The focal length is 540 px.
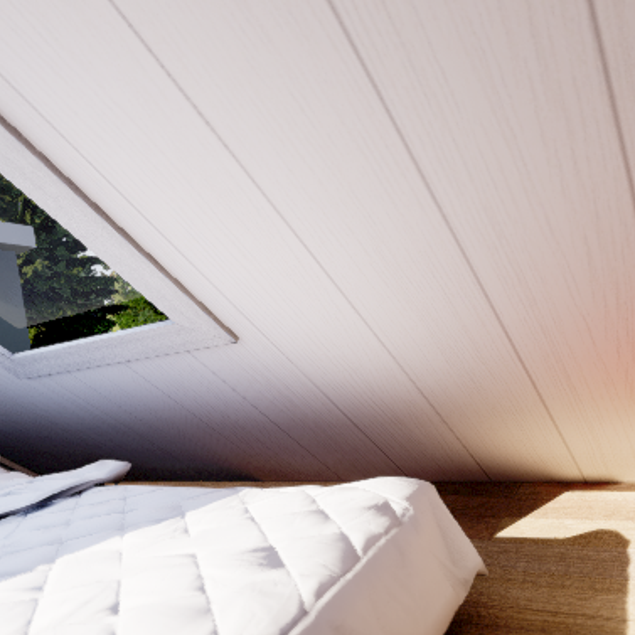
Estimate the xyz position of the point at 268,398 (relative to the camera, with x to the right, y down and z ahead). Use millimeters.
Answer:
(-120, 199, 1376)

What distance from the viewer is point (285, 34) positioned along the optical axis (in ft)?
1.96

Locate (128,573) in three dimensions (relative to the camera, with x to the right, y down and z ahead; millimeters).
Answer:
(-249, 338, 747)

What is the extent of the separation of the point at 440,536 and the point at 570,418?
44 centimetres

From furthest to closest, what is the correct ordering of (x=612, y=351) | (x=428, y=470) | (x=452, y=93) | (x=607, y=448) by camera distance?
(x=428, y=470)
(x=607, y=448)
(x=612, y=351)
(x=452, y=93)

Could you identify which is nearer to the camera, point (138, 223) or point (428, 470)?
point (138, 223)

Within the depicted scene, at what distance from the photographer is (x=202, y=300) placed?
1083 millimetres

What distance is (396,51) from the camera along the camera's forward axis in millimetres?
585

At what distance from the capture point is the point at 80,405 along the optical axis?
5.63 feet

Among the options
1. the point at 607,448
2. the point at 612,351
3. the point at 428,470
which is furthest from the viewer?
the point at 428,470

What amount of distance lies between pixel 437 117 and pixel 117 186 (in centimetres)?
52

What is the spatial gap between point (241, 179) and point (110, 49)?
236 mm

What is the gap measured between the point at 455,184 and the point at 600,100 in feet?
0.65

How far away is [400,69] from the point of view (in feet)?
1.97

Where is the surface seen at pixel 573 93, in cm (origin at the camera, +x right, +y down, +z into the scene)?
(29, -25, 58)

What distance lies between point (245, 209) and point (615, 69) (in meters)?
0.53

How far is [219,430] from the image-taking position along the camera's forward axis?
1624mm

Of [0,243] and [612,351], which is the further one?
[0,243]

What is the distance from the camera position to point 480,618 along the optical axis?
0.91 m

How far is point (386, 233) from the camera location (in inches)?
32.2

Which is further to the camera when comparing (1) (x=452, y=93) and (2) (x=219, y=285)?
(2) (x=219, y=285)

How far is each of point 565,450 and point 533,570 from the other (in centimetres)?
33

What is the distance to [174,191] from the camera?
85 centimetres
